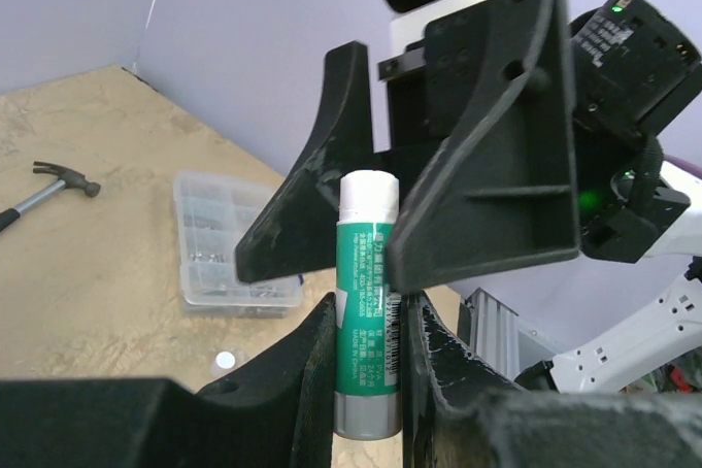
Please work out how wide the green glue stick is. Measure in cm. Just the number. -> 1.7
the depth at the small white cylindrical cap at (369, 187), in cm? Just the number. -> 12.3
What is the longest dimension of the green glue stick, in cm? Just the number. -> 7.1
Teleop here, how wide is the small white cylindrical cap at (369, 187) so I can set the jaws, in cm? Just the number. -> 1.6
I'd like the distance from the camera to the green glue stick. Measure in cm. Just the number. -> 11.8
